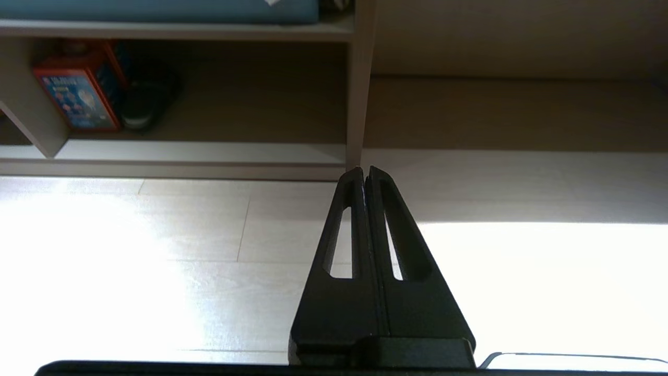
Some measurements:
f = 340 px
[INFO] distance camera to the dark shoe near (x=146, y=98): 951 mm
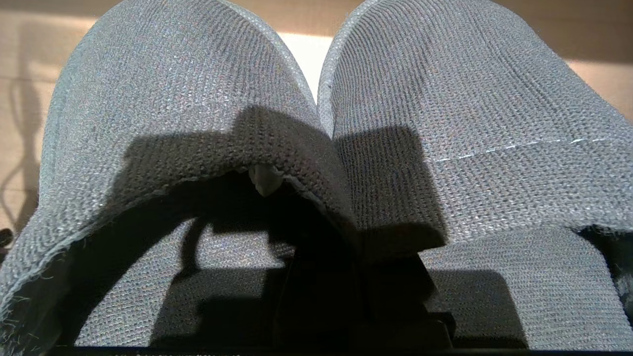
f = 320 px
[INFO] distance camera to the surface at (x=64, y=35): 559 mm
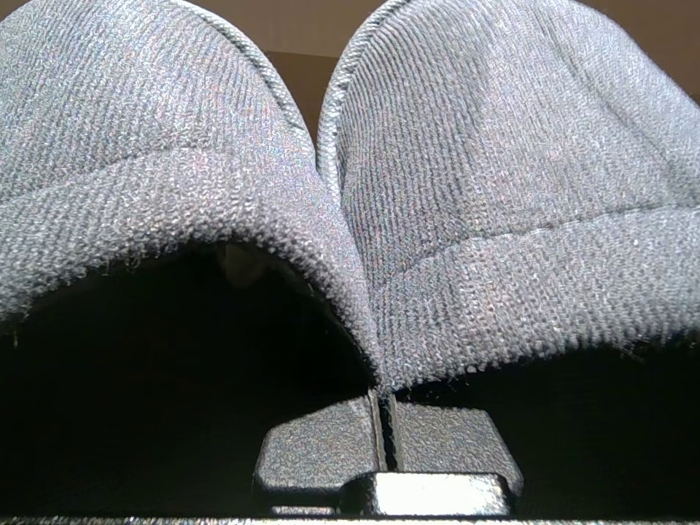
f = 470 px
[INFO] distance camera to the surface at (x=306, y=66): 663 mm
